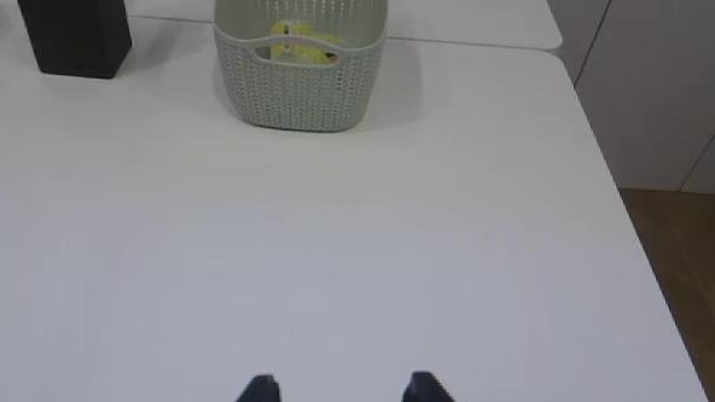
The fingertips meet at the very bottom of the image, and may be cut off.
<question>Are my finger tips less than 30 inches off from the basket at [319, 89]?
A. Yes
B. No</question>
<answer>A</answer>
